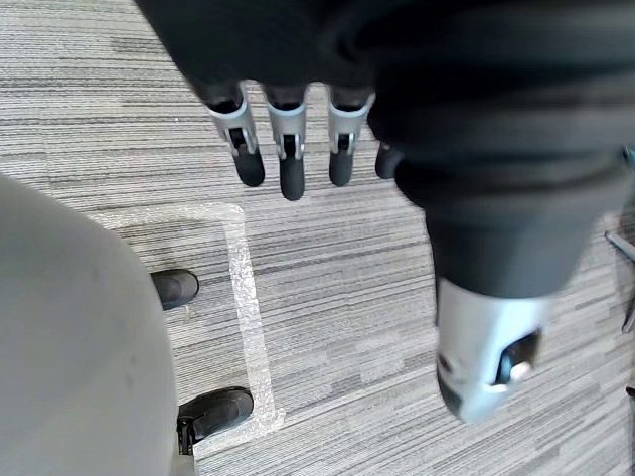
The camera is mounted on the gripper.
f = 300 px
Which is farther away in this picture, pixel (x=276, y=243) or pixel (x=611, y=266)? The more distant is pixel (x=611, y=266).
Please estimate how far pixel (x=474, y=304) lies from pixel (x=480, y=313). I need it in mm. Best guess: 3 mm.
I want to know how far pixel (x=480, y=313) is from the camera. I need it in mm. 70 mm or so.
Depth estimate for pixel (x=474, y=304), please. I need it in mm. About 70 mm.
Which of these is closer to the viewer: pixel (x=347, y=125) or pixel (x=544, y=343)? Pixel (x=347, y=125) is nearer the lens.
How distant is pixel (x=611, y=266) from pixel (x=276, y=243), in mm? Approximately 1082 mm.
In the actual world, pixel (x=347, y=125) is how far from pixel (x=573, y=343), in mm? It's about 1072 mm.
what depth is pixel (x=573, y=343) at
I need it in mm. Its depth is about 849 mm.
